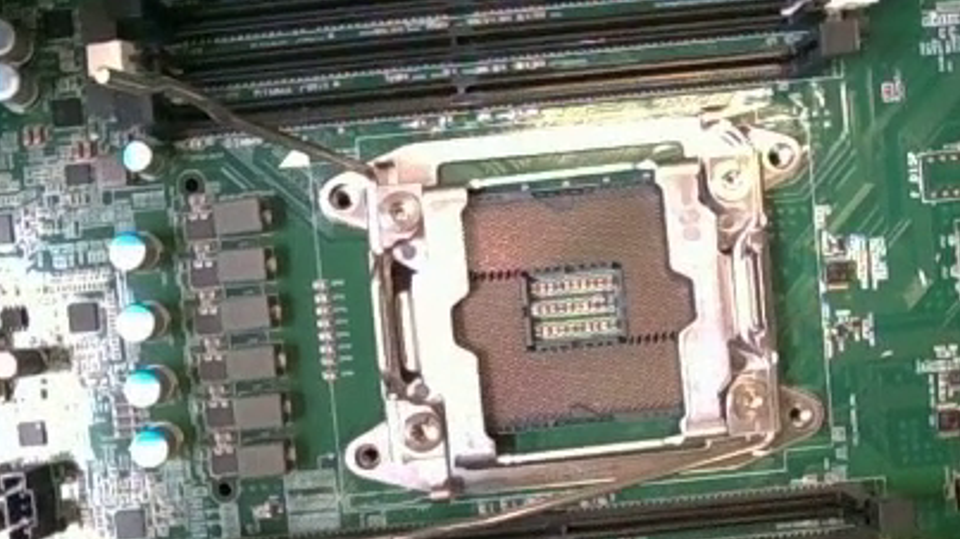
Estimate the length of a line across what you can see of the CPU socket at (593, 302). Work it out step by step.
Physical size ≈ 8.4 cm
Opposite edges: (374, 323), (767, 286)
Size in pixels = √((767 − 374)² + (323 − 286)²) = 395 px
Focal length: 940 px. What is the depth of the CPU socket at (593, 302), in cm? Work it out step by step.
Distance from the camera = focal length × physical size / size in pixels = 940 × 8.4 / 395 = 20.0 cm
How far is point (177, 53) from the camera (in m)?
0.200
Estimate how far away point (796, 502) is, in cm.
20.3
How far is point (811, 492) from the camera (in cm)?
20.4
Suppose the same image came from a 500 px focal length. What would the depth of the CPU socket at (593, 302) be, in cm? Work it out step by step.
Distance from the camera = focal length × physical size / size in pixels = 500 × 8.4 / 395 = 10.6 cm
